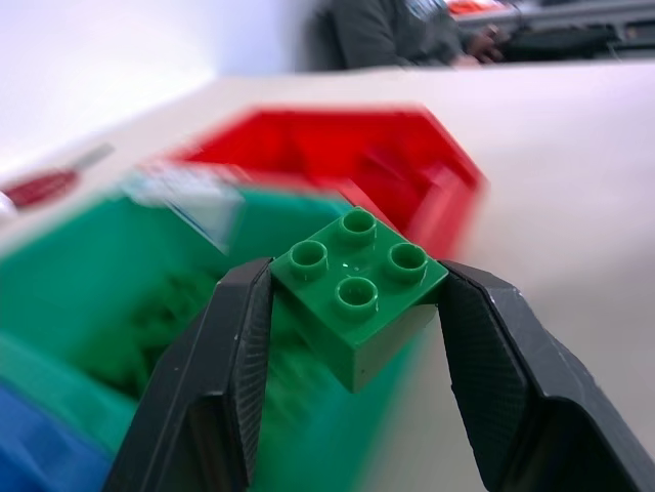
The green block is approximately thirty-five millimetres in width.
